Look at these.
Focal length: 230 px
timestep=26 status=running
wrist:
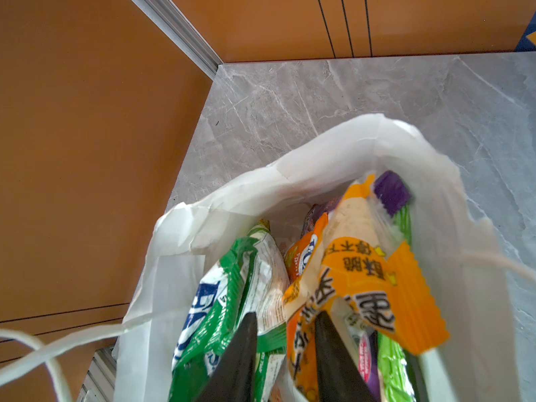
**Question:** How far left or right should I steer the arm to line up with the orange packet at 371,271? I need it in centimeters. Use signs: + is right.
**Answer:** 3.5

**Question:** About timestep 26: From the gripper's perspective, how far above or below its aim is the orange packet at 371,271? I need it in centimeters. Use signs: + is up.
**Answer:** 2.2

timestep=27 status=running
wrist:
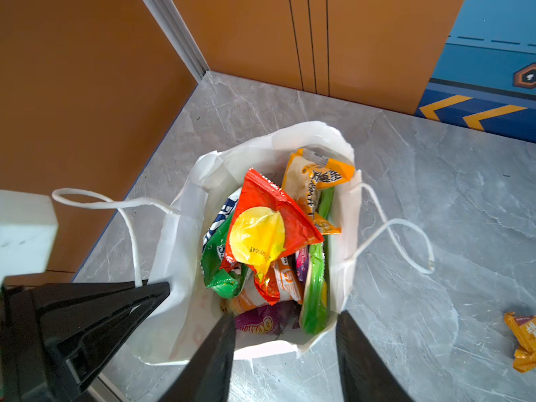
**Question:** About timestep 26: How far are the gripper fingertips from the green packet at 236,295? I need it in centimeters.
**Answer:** 3.8

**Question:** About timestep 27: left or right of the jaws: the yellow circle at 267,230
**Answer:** left

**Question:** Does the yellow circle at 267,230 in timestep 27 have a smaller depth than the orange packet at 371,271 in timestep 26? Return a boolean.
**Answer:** false

